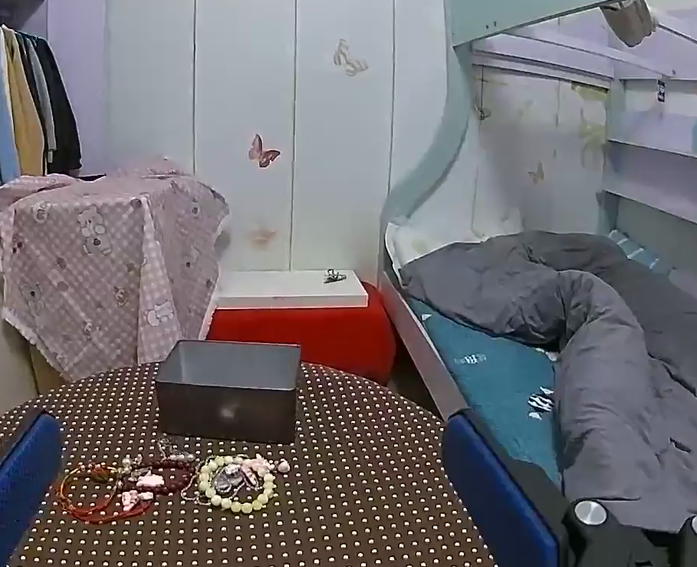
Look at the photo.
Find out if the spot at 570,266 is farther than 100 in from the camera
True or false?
false
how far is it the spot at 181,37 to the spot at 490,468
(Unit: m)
1.912 m
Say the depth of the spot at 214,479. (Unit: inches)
15.2 in
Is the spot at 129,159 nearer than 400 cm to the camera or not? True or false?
true
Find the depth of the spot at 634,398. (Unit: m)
0.794 m
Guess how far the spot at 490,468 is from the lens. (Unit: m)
0.091 m
